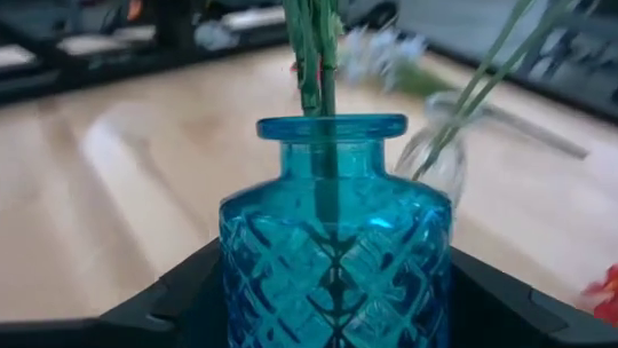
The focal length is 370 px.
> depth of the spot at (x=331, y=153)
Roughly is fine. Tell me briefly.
From the lens, the spot at (x=331, y=153) is about 78mm away.
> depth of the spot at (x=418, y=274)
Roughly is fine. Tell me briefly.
From the lens, the spot at (x=418, y=274) is about 71mm away.
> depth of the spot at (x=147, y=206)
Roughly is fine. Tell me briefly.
From the lens, the spot at (x=147, y=206) is about 297mm away.
